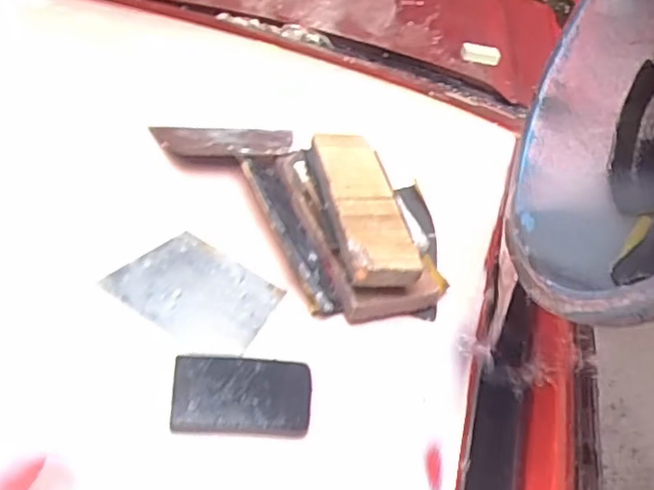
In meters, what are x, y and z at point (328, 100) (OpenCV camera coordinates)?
(0.002, -0.198, 0.859)

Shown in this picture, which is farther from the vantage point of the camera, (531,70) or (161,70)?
(531,70)

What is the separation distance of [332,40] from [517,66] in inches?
21.05

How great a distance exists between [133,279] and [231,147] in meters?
0.164

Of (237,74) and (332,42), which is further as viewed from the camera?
(332,42)

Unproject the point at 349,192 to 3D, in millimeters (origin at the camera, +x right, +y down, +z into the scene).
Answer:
(17, -41, 484)

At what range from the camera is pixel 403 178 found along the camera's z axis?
2.850ft

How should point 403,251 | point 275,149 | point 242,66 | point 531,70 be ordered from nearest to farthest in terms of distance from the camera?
point 403,251 < point 275,149 < point 242,66 < point 531,70

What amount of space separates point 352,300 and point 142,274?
0.522 ft

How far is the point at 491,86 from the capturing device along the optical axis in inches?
68.31

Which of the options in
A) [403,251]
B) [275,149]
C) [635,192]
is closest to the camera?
[635,192]

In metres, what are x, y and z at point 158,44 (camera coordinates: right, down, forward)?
(-0.238, -0.283, 0.887)

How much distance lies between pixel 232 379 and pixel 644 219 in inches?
10.75

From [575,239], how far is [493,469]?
0.532ft

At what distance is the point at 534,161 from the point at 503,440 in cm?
19.1

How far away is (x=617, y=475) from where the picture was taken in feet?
7.590

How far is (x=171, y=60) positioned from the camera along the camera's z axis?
88.8 cm

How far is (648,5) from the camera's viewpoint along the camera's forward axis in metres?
0.388

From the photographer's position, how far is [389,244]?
0.447 meters

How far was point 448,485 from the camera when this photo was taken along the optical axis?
0.394 m

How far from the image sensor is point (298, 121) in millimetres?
877

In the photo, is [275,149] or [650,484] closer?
[275,149]

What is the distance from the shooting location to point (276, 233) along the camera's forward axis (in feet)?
1.574
